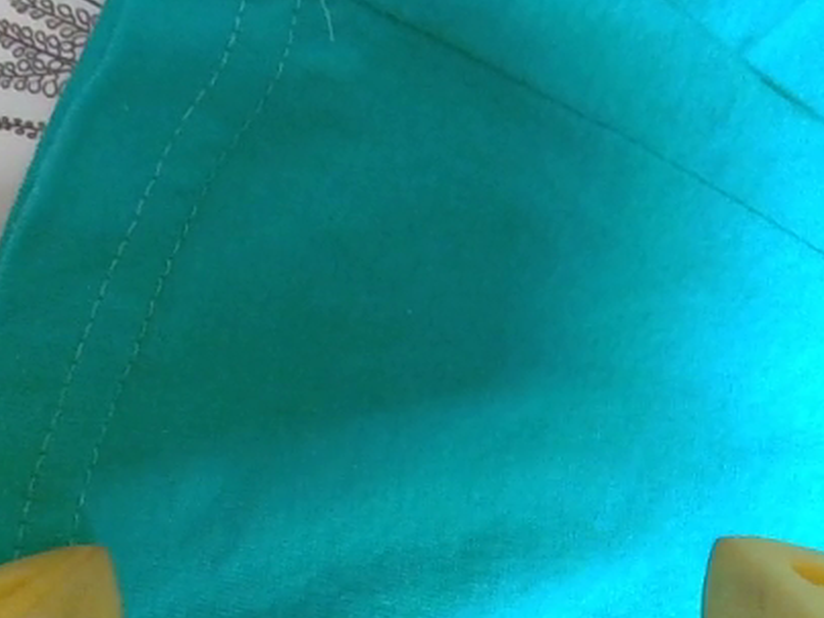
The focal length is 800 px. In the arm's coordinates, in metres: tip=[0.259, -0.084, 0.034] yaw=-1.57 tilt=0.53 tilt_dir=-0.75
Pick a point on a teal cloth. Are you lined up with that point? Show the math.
Teal cloth: at (527, 213)
Spot straight below the gripper: (358, 520)
Error right in the picture ≈ 0.027 m
Error up in the picture ≈ 0.043 m
Picture right, in the arm's axes = (cos(yaw), sin(yaw)) = (cos(-1.57), sin(-1.57)) = (0.001, -1.000)
Picture up, in the arm's axes = (-sin(yaw), cos(yaw)) = (1.000, 0.001)
Move = error right × picture right + error up × picture up = 0.027 × (0.001, -1.000) + 0.043 × (1.000, 0.001) = (0.043, -0.027) m
New position = tip + move = (0.259, -0.084) + (0.043, -0.027) = (0.302, -0.111) m
Length of the move = √(0.043² + (-0.027)²) = 0.051 m
Lined up (within 0.02 m)? 0.051 ≥ 0.02, so no
